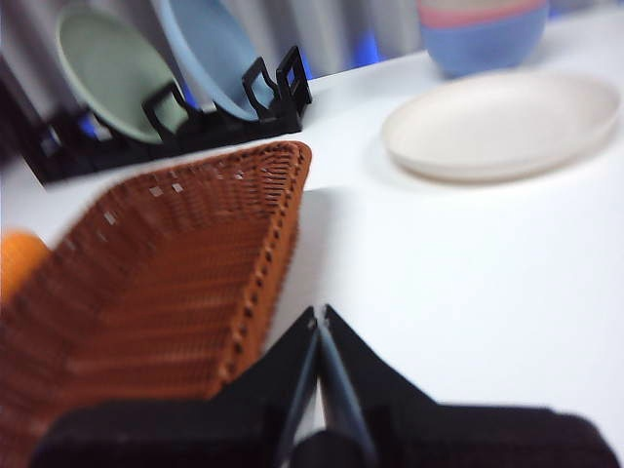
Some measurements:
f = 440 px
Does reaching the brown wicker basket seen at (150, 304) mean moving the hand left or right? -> It's left for the brown wicker basket seen at (150, 304).
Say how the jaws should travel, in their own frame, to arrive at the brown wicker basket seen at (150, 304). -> Using the gripper's own axes, the move from the fingertips to the brown wicker basket seen at (150, 304) is 13.0 centimeters to the left, 10.1 centimeters down and 19.1 centimeters forward.
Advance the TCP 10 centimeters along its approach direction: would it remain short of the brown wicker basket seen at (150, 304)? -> Yes.
